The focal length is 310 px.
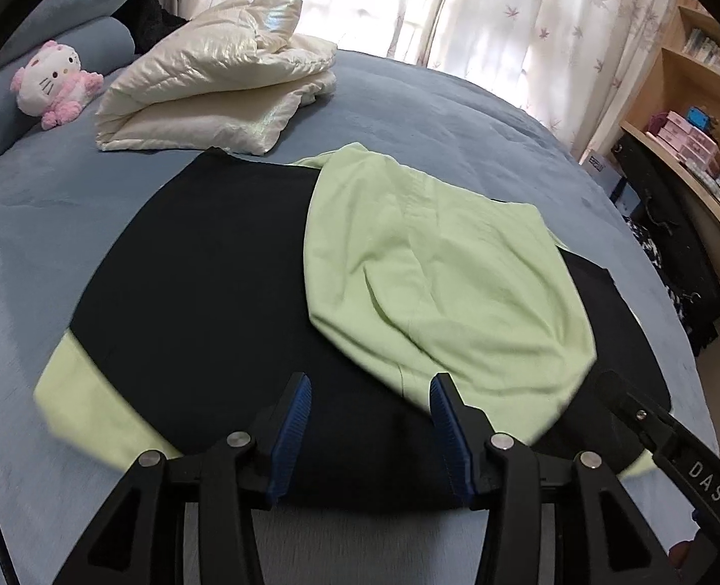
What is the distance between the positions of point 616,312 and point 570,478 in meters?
0.331

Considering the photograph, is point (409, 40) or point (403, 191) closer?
point (403, 191)

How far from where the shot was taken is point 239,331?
16.3cm

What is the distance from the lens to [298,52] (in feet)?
0.937

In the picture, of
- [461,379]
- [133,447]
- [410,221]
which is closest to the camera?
[133,447]

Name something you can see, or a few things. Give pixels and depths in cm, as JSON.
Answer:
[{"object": "green garment", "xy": [449, 289], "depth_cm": 21.1}, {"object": "bed", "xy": [419, 112], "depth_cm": 49.6}]

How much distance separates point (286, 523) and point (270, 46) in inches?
15.02

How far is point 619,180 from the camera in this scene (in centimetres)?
79.7

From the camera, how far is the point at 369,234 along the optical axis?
0.225 metres

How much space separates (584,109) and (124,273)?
53.75 inches

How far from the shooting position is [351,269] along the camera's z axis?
20.4 centimetres

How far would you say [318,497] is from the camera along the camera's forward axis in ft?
0.403

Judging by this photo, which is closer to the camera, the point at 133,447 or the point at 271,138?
the point at 133,447

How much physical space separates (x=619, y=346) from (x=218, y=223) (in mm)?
397

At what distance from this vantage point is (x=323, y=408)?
14.7 cm

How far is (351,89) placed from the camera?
0.487 metres

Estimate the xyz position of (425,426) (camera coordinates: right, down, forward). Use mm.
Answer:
(35, 72, 152)

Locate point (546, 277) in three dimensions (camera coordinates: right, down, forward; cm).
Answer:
(16.5, -1.5, 23.8)
